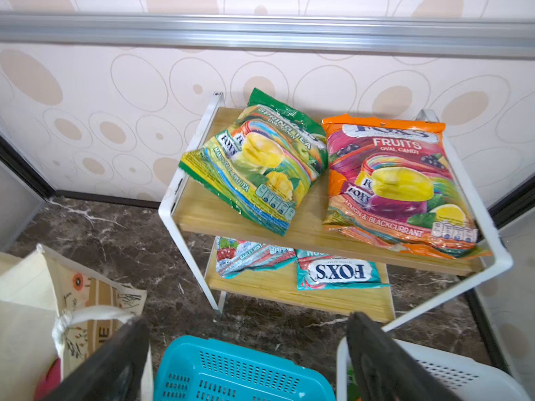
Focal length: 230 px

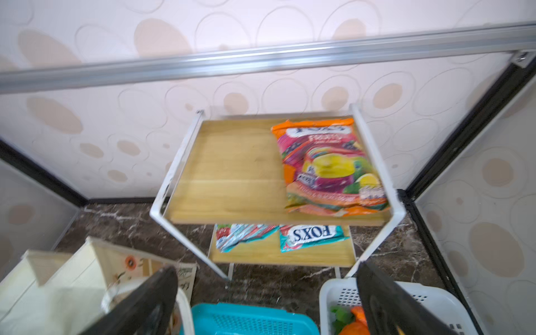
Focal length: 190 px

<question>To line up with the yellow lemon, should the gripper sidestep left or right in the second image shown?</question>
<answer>Right</answer>
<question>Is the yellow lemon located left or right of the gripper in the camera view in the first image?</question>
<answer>Right</answer>
